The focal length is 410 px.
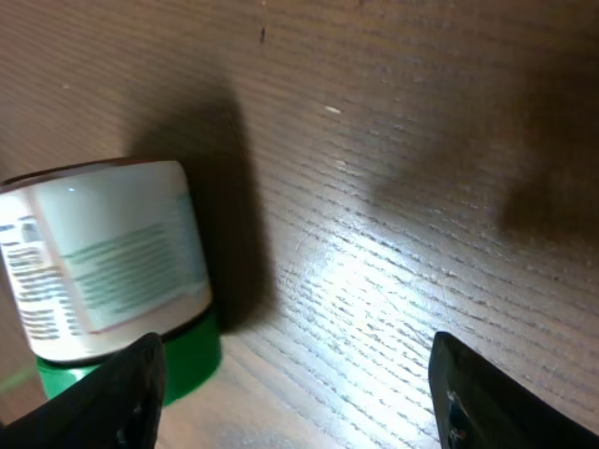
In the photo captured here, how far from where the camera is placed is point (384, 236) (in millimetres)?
137

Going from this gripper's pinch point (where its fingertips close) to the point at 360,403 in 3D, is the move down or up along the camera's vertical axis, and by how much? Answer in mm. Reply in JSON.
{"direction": "down", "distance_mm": 34}

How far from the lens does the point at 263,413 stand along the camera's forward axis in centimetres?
18.1

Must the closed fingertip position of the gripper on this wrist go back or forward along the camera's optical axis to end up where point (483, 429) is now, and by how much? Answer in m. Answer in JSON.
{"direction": "back", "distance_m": 0.038}

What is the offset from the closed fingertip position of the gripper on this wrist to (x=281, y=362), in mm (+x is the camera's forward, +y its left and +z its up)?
(75, 6, -23)

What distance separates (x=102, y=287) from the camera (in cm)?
12.1

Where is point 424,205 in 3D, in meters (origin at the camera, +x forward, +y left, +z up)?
(0.128, -0.039, 0.006)

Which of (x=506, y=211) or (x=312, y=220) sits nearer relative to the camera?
(x=506, y=211)

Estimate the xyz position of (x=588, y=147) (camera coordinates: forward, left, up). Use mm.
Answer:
(106, -75, 20)

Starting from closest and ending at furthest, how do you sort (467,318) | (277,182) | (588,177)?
(588,177) → (467,318) → (277,182)

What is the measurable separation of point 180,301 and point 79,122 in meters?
0.121

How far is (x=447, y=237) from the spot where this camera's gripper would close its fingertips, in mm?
65

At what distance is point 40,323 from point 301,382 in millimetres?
98

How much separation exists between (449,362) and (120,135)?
17.0cm

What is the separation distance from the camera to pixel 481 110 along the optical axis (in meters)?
0.115

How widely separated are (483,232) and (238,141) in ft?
0.303

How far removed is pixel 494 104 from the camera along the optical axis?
0.113 metres

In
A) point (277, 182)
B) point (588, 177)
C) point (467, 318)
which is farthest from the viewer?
point (277, 182)

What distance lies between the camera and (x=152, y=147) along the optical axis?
0.586ft

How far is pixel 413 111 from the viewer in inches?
4.88

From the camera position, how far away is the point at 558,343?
0.119m

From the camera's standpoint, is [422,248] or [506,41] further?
[422,248]

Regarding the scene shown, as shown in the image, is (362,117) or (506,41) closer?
(506,41)

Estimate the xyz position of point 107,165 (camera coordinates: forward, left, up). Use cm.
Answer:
(12.5, 6.0, 1.8)

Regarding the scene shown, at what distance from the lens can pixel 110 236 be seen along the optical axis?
0.399ft

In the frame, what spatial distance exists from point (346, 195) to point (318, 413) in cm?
9.2

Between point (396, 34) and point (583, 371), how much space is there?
0.370 feet
